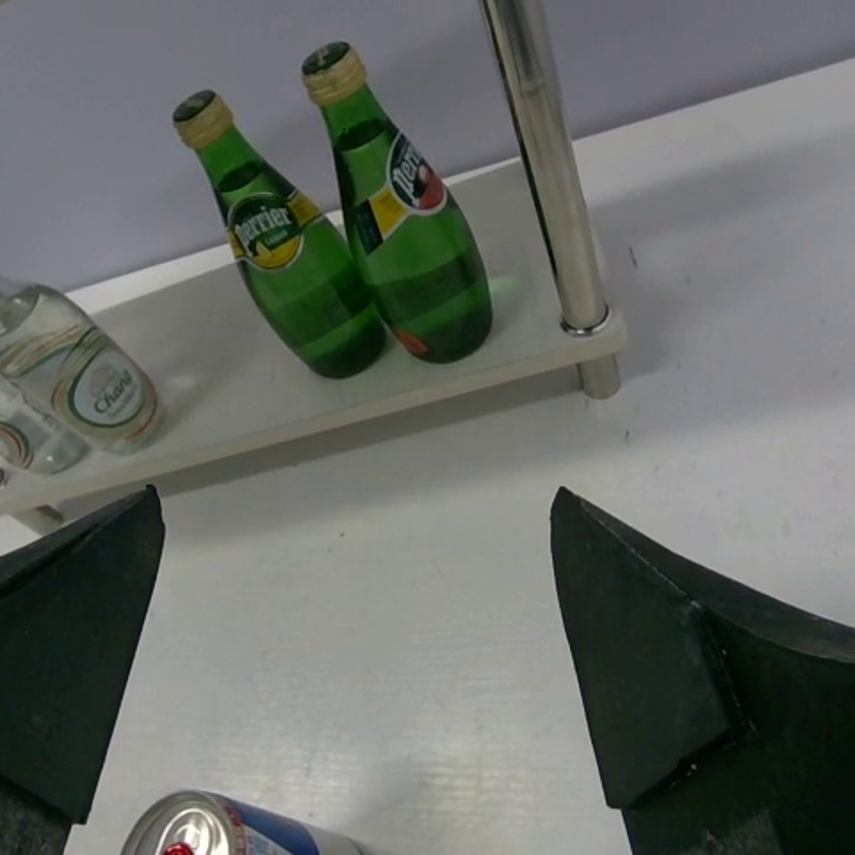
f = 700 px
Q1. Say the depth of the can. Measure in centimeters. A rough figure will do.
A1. About 26 centimeters

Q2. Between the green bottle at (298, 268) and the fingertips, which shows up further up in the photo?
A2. The green bottle at (298, 268)

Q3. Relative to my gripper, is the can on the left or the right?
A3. Left

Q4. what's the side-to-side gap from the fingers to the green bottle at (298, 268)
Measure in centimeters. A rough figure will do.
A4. Left by 4 centimeters

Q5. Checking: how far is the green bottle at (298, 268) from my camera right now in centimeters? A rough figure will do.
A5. About 39 centimeters

